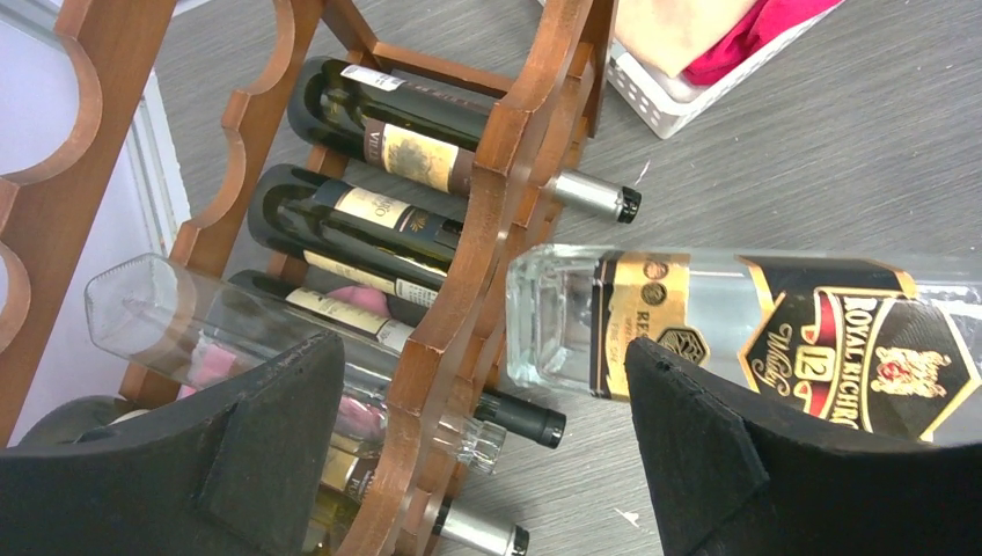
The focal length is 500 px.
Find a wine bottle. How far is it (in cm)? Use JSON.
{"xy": [366, 236], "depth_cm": 38.2}
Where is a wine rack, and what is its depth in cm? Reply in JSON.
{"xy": [387, 532], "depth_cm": 19.9}
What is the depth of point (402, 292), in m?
0.394
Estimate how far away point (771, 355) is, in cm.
18.4
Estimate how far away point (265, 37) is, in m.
0.505
